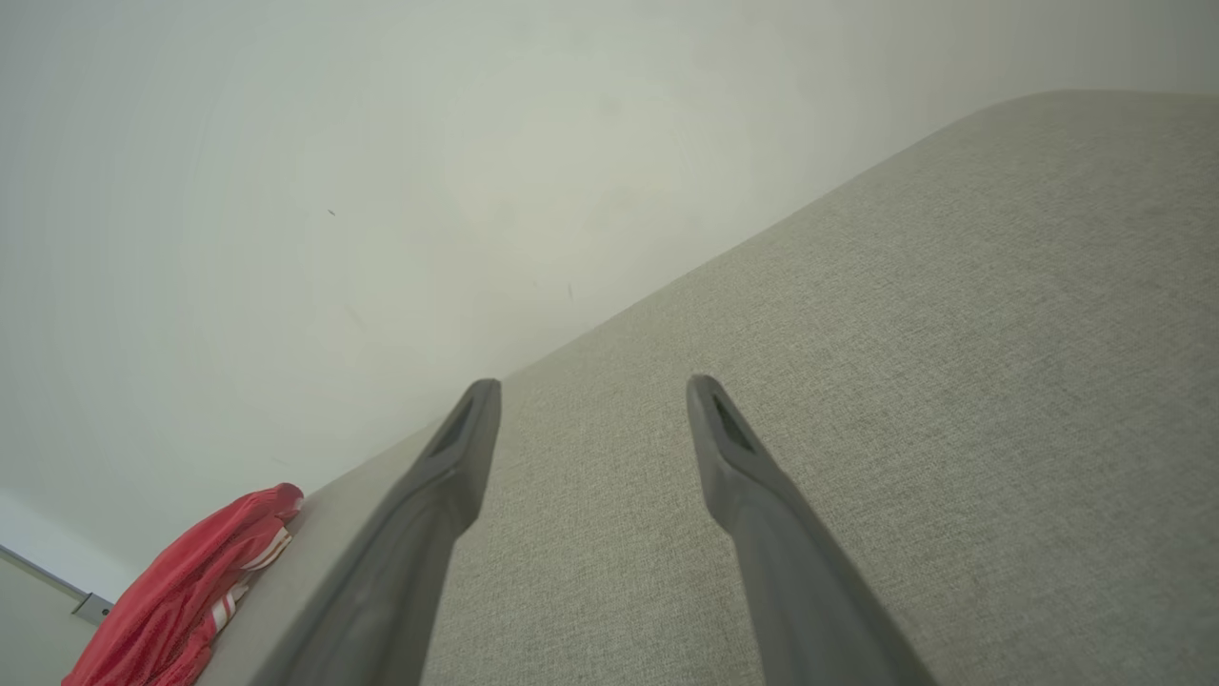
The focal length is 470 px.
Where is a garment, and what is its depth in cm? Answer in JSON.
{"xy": [149, 646], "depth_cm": 37.8}
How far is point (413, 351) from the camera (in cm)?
68.3
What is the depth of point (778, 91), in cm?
51.2
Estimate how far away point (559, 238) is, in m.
0.60
